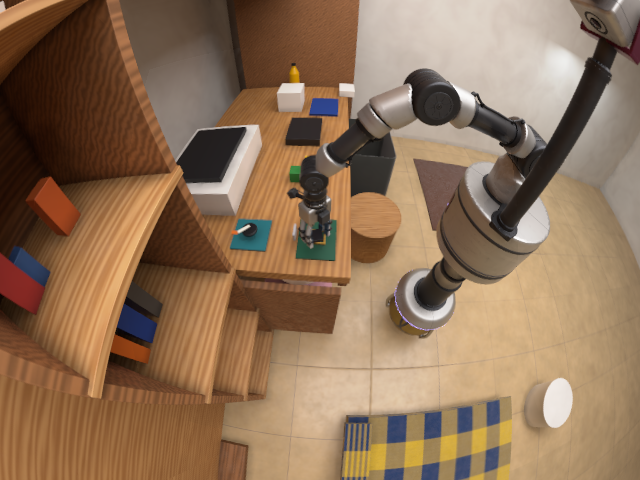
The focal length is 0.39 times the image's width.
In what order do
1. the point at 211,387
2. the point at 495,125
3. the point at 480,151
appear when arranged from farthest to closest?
1. the point at 480,151
2. the point at 211,387
3. the point at 495,125

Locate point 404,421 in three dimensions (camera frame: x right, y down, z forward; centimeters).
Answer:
(46.0, 98.9, 107.1)

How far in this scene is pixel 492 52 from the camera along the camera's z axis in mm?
1616

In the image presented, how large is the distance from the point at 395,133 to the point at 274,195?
2.225m

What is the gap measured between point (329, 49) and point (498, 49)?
70.99 inches

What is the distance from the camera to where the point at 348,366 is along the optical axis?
1.381 meters

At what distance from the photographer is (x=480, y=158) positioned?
8.482 ft

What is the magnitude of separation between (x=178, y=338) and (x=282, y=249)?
0.473m

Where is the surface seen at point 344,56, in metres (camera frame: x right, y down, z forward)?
(0.186, -1.397, 1.561)

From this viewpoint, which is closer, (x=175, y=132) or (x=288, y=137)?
(x=288, y=137)

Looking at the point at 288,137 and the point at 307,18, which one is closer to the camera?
the point at 288,137

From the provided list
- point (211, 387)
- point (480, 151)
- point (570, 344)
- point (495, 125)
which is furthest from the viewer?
point (480, 151)

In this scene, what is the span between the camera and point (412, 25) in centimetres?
161.3

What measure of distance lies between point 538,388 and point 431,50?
3.008 m

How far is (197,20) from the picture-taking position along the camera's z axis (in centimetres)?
120.5

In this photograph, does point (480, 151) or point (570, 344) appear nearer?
point (570, 344)

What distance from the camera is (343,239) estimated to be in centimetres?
92.4

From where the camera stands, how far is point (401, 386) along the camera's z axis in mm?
1296

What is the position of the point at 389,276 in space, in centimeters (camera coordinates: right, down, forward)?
(49.1, 25.8, 172.2)

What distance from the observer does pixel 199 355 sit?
2.053 feet

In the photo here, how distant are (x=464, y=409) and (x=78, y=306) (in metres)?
1.721

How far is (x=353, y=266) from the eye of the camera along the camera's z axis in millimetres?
1768

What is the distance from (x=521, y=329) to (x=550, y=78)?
276.9 cm
